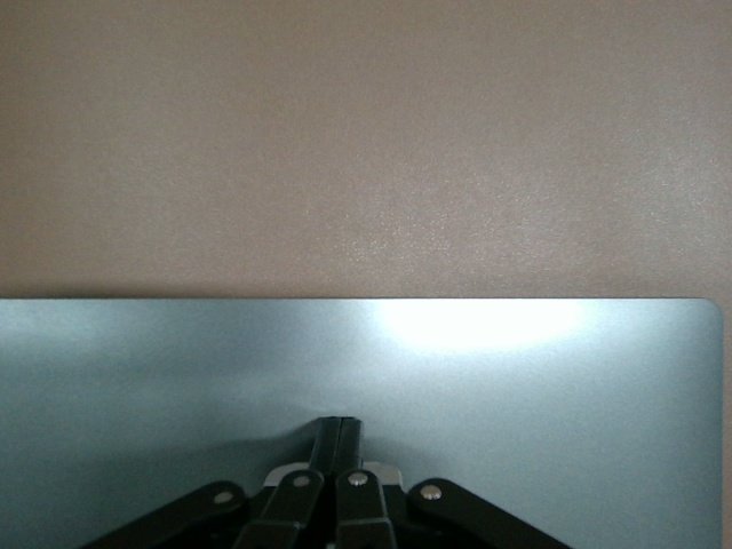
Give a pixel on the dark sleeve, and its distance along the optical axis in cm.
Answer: I don't see a dark sleeve.
what is distance of the tape at column 378, row 321 to the camera
Answer: This photo doesn't show any tape.
If I'm looking through this camera, how far away is the spot at column 525, row 40?
Answer: 18.0 cm.
Does this frame include the silver lid? Reply YES or NO.
Answer: YES.
